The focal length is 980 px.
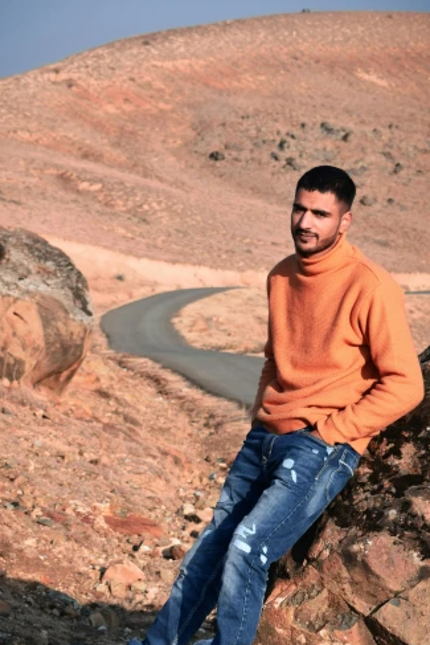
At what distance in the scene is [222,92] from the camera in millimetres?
72611

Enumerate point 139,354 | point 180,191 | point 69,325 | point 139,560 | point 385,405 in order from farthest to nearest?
point 180,191 → point 139,354 → point 69,325 → point 139,560 → point 385,405

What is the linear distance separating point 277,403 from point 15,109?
204ft

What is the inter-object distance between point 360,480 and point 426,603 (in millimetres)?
754

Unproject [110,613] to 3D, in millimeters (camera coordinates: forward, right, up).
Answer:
(6976, -753, -2097)

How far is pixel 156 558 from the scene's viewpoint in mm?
8616

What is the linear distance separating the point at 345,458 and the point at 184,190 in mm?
53449

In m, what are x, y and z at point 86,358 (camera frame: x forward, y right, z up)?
(16.45, -2.17, -0.60)

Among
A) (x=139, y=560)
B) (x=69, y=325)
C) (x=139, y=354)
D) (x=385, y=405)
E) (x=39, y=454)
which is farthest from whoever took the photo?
(x=139, y=354)

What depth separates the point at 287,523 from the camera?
4525mm

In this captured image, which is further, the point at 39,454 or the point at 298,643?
the point at 39,454

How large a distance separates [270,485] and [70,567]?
3.81 meters

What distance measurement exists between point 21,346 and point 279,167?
52.2 m

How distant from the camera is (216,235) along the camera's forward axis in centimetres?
4778

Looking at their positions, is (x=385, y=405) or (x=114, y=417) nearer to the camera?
(x=385, y=405)

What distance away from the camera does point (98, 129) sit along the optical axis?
64237 mm

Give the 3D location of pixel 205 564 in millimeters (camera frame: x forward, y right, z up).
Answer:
(4624, -44, -1153)

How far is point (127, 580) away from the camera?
305 inches

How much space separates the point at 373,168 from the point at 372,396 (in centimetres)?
6214

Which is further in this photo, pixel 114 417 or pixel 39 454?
pixel 114 417

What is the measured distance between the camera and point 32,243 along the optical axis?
14.1 m

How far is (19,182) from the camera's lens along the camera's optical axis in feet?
157

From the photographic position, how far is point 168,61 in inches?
2969
